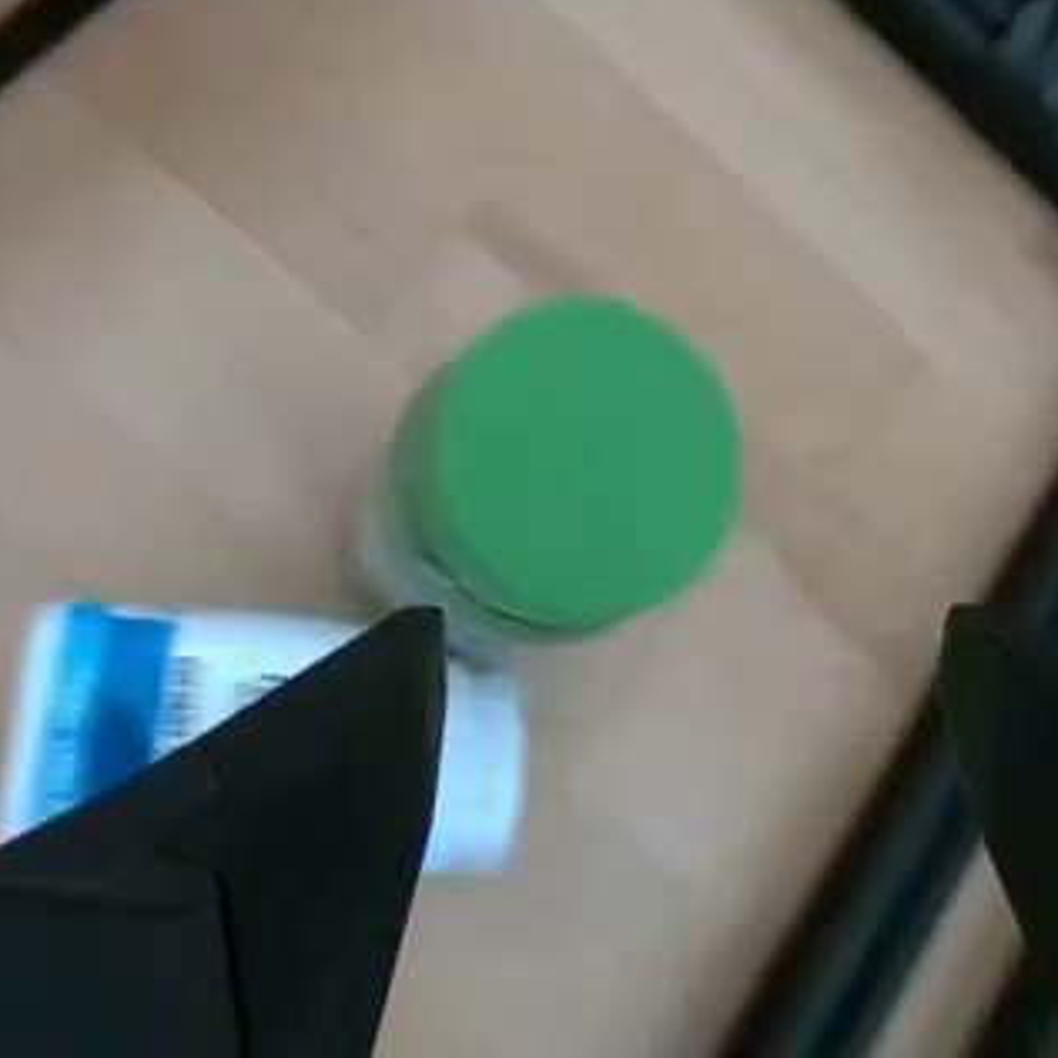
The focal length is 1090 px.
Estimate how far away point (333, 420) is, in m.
0.23
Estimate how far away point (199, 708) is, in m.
0.17
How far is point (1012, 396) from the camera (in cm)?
28.2
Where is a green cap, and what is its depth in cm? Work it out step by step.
Position in the image: (570, 433)
Opposite edges: (460, 584), (694, 349)
Span in the image = sqrt((694 - 460)**2 + (584 - 349)**2) = 332 px
Actual span ~ 4.5 cm
Distance = focal length * actual span / span in the image = 1090 * 4.5 / 332 = 14.8 cm
